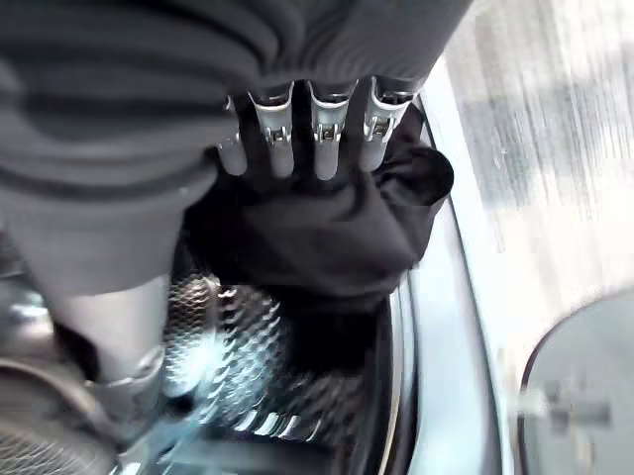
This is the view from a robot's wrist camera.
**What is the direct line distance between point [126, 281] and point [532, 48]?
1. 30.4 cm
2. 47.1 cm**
2. 47.1 cm

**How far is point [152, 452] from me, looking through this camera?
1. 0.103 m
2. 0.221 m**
2. 0.221 m

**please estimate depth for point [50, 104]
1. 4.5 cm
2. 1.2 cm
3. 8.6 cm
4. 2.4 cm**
1. 4.5 cm

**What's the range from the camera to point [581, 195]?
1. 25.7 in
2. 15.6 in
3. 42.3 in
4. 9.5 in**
2. 15.6 in

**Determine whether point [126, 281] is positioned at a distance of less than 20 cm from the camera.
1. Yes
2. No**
1. Yes

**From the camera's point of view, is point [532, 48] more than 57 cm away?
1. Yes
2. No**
2. No

